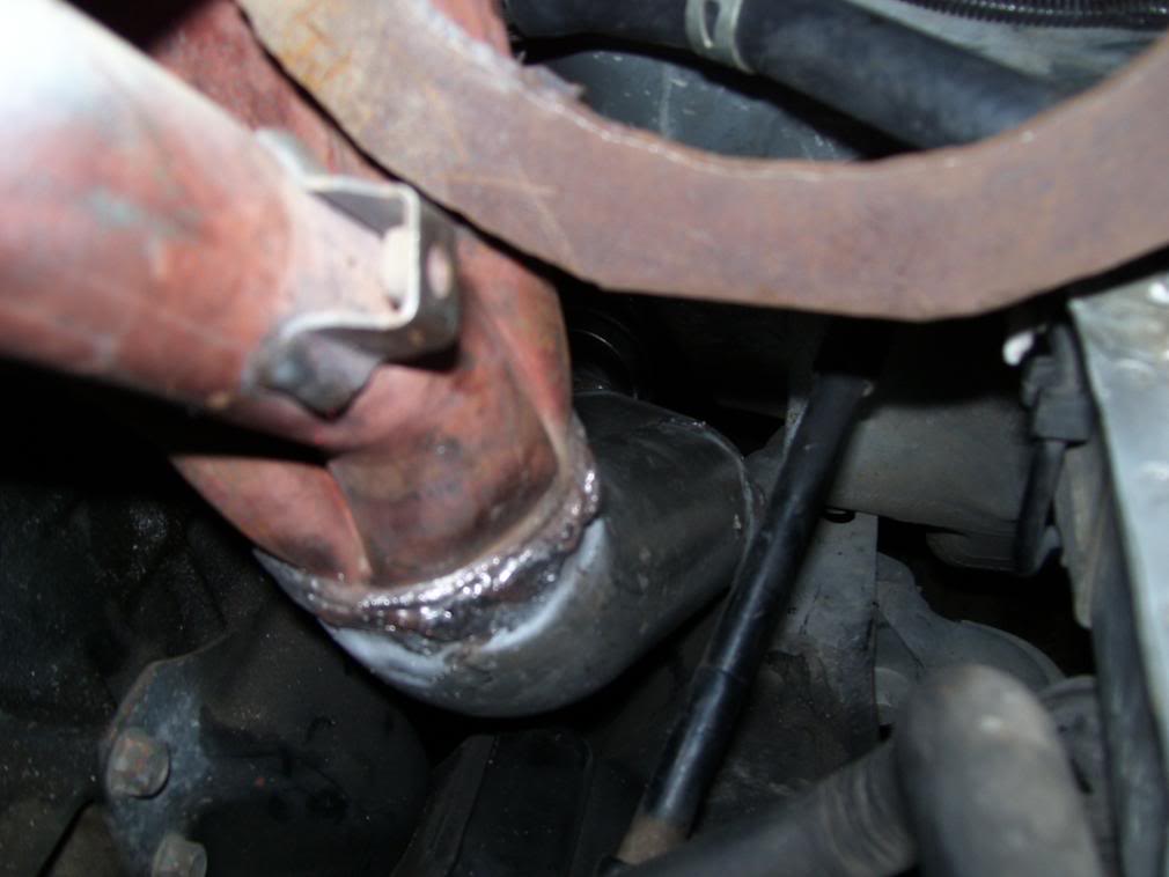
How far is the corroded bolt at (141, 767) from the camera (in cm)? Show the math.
Endpoints: (137, 727), (137, 799)
Physical size ~ 2.4 cm
Size in pixels = 799 - 727 = 72 px
Focal length ~ 1220 px
Distance from the camera = focal length * physical size / size in pixels = 1220 * 2.4 / 72 = 40.7 cm
